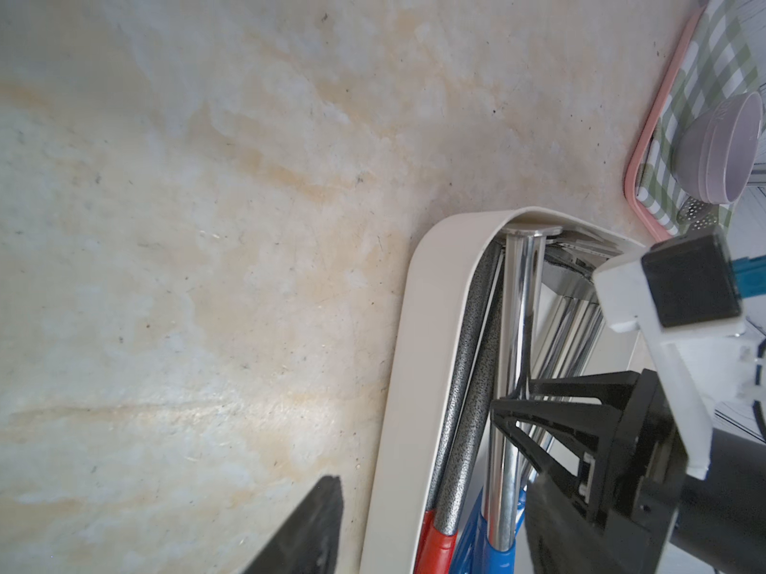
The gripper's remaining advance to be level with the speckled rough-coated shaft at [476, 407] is 99 mm.
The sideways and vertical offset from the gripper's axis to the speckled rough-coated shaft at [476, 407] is 37 mm right and 70 mm down.
